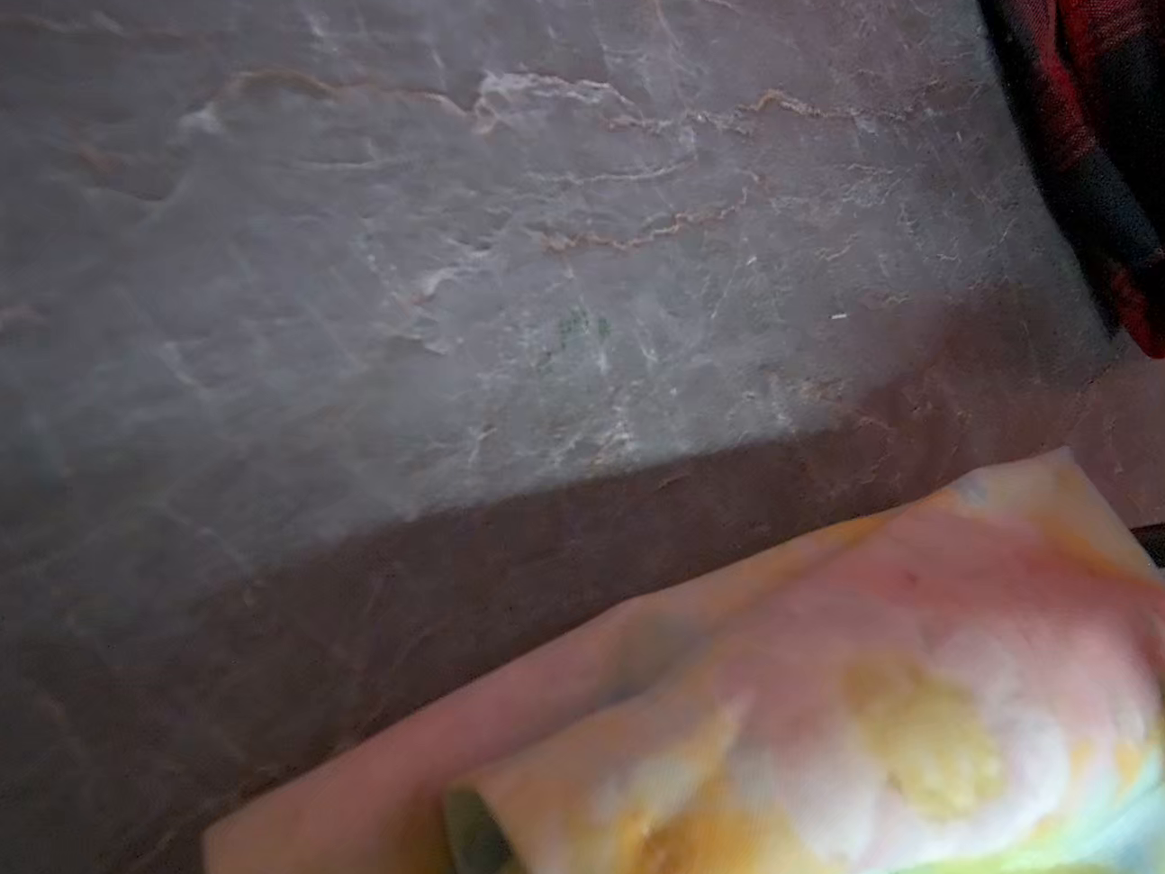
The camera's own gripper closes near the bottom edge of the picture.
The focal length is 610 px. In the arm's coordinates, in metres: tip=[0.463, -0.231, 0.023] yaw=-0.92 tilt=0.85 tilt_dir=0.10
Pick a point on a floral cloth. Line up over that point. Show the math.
Floral cloth: at (989, 722)
Spot straight below the gripper: (615, 861)
Gap right in the picture ≈ 0.044 m
Gap up in the picture ≈ 0.019 m
Picture right, in the arm's axes = (cos(yaw), sin(yaw)) = (cos(-0.92), sin(-0.92)) = (0.606, -0.796)
Picture up, in the arm's axes = (-sin(yaw), cos(yaw)) = (0.796, 0.606)
Move = gap right * picture right + gap up * picture up = 0.044 * (0.606, -0.796) + 0.019 * (0.796, 0.606) = (0.042, -0.024) m
Goal = tip + move = (0.463, -0.231) + (0.042, -0.024) = (0.505, -0.255) m
Length of the move = sqrt(0.042^2 + (-0.024)^2) = 0.048 m
Lined up already (within 0.02 m)? 0.048 >= 0.02, so no
